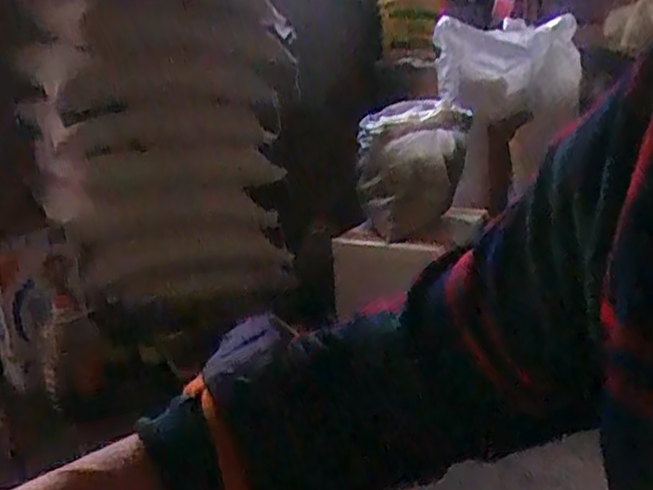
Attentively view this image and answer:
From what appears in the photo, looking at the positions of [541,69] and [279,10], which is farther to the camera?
[541,69]

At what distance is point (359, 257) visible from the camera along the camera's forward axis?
72.79 inches

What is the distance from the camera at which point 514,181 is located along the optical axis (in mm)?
2120

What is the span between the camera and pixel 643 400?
211 mm

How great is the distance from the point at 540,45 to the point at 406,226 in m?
0.848

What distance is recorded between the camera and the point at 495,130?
2048 mm

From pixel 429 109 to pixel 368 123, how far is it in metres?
0.196

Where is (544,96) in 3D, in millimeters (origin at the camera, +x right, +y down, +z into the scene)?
(745, -504, 2243)

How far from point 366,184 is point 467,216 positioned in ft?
1.201

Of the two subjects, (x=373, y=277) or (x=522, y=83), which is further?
(x=522, y=83)

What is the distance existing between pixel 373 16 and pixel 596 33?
0.842m

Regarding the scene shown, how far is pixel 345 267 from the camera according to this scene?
72.76 inches

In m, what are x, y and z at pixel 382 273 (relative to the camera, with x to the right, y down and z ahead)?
(0.159, 0.080, 1.862)

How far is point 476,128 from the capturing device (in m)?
1.961

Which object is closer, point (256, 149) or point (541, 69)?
point (256, 149)

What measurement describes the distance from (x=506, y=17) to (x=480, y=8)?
0.370 ft

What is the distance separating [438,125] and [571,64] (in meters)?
0.908

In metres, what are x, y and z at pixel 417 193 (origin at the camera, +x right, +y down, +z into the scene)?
(0.256, -0.144, 1.841)

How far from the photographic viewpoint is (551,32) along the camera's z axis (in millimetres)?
2252

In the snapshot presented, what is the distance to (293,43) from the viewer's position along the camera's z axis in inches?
81.80

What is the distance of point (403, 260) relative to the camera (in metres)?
1.884

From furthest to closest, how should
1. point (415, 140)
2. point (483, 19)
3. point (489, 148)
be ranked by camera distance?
1. point (483, 19)
2. point (489, 148)
3. point (415, 140)

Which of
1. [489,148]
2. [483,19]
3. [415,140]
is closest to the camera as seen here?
[415,140]
